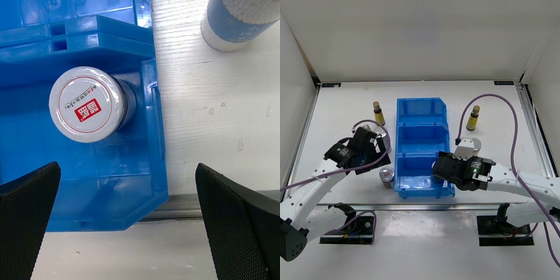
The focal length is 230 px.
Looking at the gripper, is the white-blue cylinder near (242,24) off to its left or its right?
Right.
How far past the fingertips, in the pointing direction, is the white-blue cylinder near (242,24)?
Around 0.094 m.
